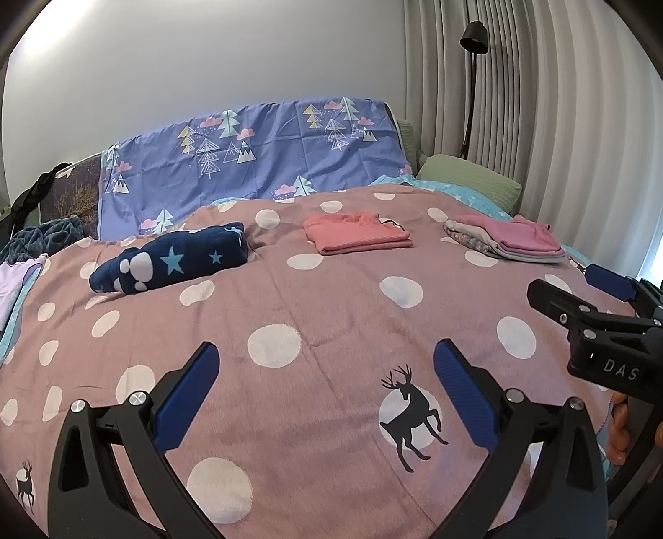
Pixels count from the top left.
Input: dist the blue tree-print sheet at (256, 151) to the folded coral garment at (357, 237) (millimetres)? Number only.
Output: 749
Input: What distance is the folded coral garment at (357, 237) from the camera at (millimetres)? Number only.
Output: 514
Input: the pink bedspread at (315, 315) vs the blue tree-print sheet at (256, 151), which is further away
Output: blue tree-print sheet
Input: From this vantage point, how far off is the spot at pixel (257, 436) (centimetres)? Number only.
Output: 20.5
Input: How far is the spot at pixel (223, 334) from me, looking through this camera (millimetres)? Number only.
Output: 317
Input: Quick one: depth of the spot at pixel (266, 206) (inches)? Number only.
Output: 28.6
